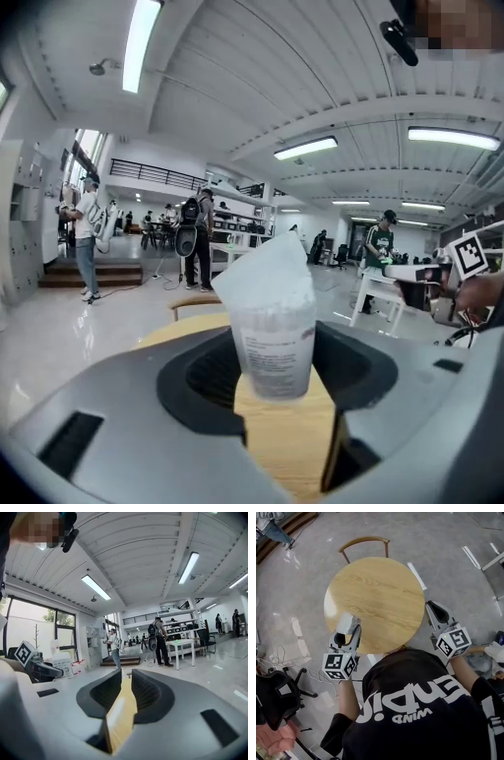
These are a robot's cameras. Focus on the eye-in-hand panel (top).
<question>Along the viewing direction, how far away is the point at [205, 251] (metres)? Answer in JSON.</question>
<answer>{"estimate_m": 2.278}</answer>
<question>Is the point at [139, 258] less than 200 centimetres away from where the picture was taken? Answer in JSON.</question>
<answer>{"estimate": false}</answer>
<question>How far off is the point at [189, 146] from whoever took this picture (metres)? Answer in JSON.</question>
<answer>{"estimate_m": 2.767}</answer>
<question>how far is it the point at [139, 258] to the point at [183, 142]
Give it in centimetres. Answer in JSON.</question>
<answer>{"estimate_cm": 256.3}</answer>
